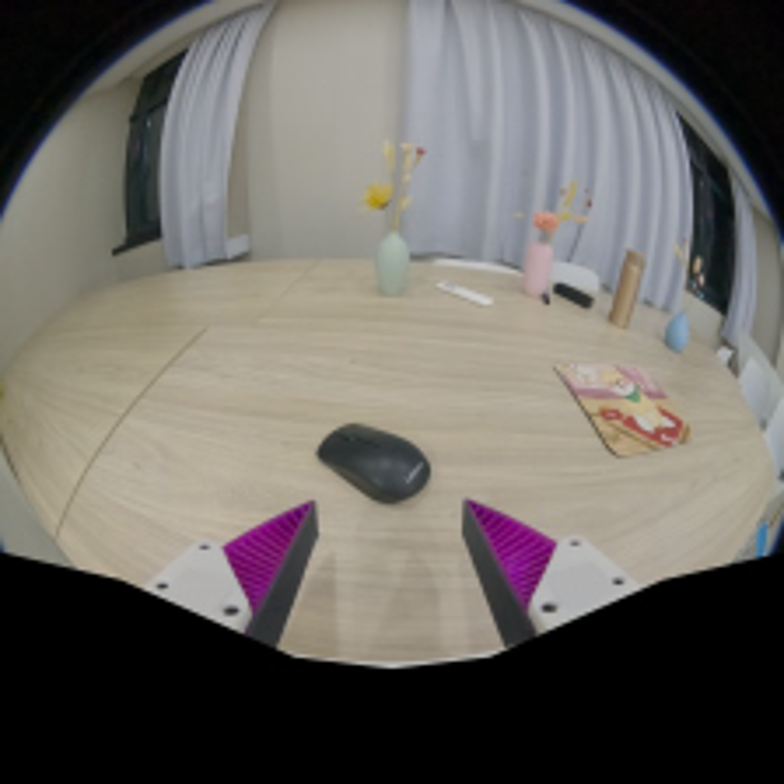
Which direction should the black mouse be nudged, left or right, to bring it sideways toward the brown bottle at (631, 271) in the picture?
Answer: right
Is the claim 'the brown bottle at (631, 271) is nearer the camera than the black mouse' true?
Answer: no
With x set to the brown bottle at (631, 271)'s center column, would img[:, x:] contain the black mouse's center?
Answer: no
